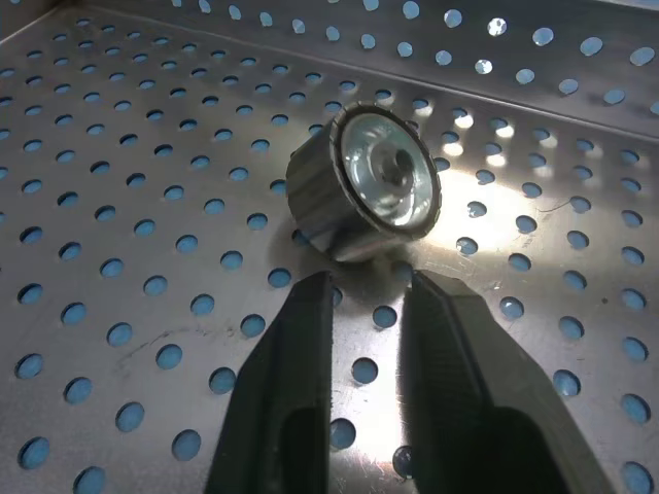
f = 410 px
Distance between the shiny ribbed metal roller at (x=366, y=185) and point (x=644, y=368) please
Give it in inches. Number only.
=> 3.3
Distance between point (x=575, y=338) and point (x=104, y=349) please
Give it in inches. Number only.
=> 4.8
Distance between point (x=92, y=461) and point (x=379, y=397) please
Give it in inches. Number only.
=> 2.6
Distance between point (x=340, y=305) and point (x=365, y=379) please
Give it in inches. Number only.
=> 0.8
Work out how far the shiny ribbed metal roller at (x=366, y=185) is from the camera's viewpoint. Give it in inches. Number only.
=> 3.8
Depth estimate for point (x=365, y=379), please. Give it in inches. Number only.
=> 3.9
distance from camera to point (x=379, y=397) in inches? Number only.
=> 3.7
